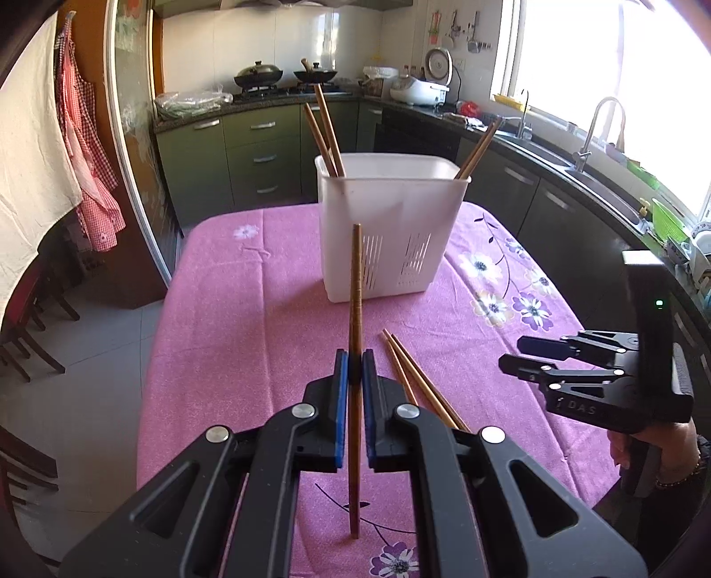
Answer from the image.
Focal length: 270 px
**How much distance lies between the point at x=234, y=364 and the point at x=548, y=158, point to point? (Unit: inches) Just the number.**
55.9

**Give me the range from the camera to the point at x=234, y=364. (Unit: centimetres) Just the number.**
25.5

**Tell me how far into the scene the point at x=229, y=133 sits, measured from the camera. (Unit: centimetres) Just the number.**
127.4

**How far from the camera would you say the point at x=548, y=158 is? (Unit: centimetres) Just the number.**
92.6

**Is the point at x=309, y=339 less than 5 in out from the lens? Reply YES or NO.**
NO

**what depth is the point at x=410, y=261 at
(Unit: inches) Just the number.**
11.6

